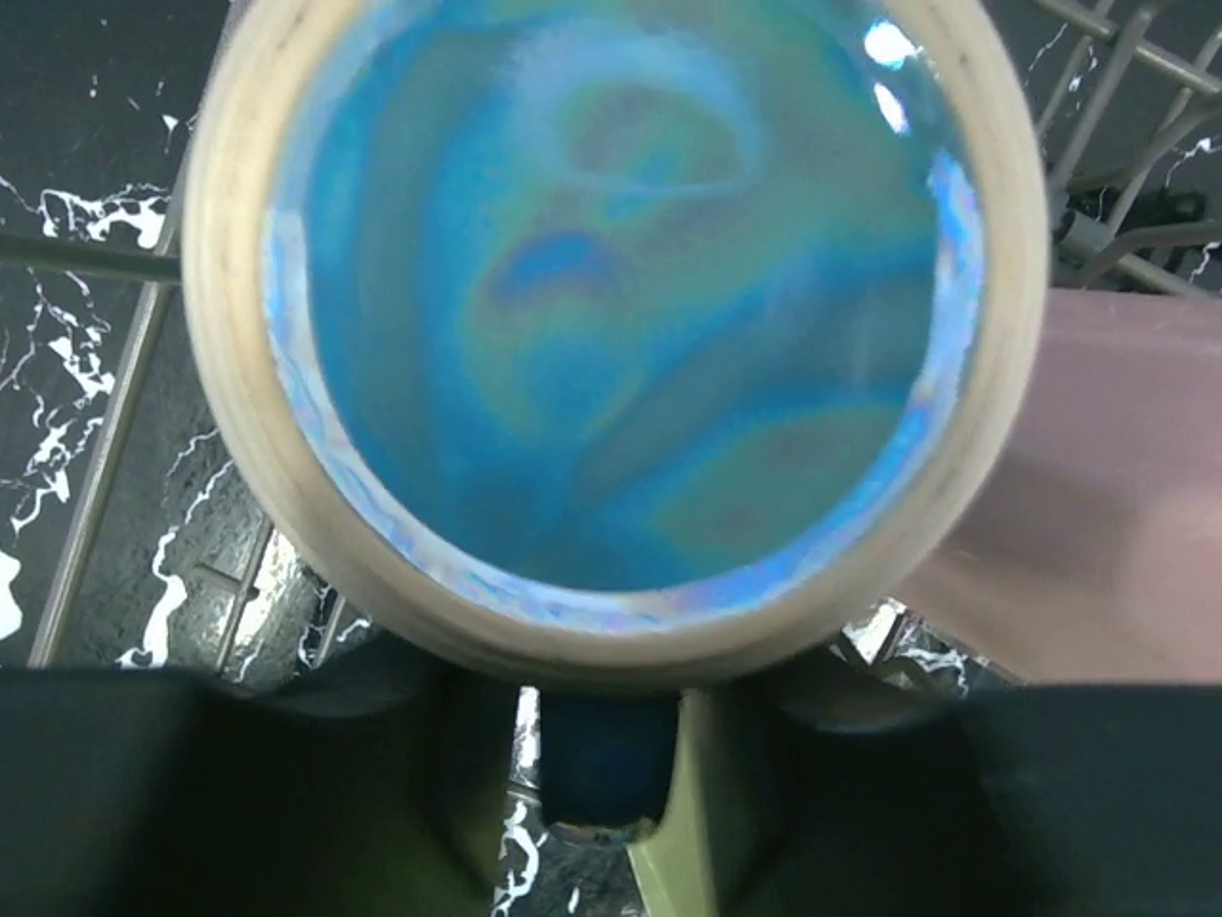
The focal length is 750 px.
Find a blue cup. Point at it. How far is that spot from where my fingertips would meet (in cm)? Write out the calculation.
Where the fingertips would meet: pixel (604, 562), depth ≈ 14.9 cm
Blue cup: pixel (611, 287), depth ≈ 7.7 cm
Forward = object depth − fingertip depth = 7.7 − 14.9 = -7.2 cm
Right of the fingertips ≈ 0.2 cm
Down from the fingertips ≈ -3.8 cm
Distance = √(forward² + right² + down²) = √((-7.2)² + 0.2² + (-3.8)²) = 8.1 cm
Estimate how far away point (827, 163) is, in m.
0.076
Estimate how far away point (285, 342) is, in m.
0.074
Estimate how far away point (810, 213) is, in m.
0.076
